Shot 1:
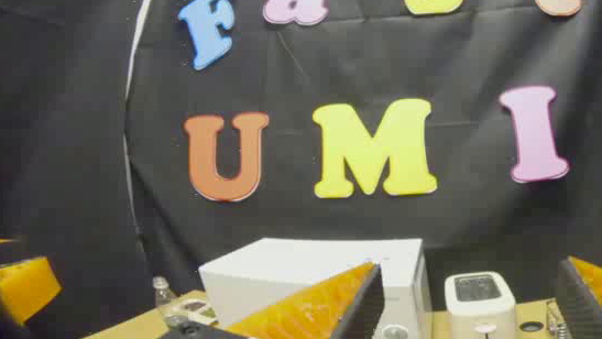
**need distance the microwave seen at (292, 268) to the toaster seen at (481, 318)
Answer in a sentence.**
In the real scene, the microwave seen at (292, 268) and the toaster seen at (481, 318) are separated by 37.2 centimeters, point to point.

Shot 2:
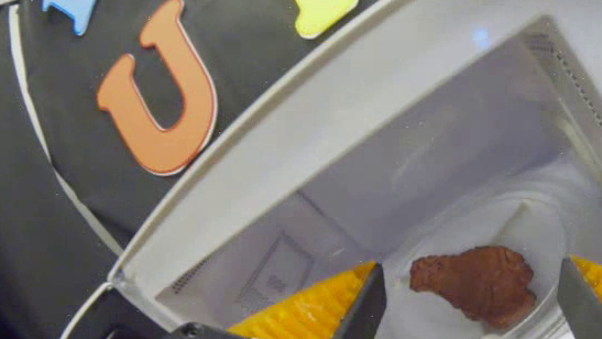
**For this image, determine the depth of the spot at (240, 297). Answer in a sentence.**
Judging by eye, the spot at (240, 297) is 30.6 centimeters from the camera.

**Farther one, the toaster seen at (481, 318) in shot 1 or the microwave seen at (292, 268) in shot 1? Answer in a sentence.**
Of the toaster seen at (481, 318) in shot 1 and the microwave seen at (292, 268) in shot 1, the camera is farther from the microwave.

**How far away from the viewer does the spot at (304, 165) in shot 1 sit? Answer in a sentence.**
The spot at (304, 165) in shot 1 has a depth from the camera of 110.9 centimeters.

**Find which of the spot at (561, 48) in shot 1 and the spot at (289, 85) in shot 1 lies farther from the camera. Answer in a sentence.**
Seen from the camera, of the spot at (561, 48) in shot 1 and the spot at (289, 85) in shot 1 the further one is the spot at (289, 85) in shot 1.

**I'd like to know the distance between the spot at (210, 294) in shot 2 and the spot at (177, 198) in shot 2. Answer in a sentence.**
distance from the spot at (210, 294) in shot 2 to the spot at (177, 198) in shot 2 is roughly 12.6 centimeters

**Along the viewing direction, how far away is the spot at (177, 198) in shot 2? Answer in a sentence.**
The estimated depth of the spot at (177, 198) in shot 2 from the camera is 20.0 centimeters.

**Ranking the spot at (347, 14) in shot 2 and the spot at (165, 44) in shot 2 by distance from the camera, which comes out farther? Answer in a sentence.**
Checking the spot at (347, 14) in shot 2 against the spot at (165, 44) in shot 2, the farther from the camera turns out to be the spot at (165, 44) in shot 2.

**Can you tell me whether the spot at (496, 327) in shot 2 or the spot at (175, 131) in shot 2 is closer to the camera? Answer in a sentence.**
From the camera's viewpoint, the closer of the spot at (496, 327) in shot 2 and the spot at (175, 131) in shot 2 is the spot at (496, 327) in shot 2.

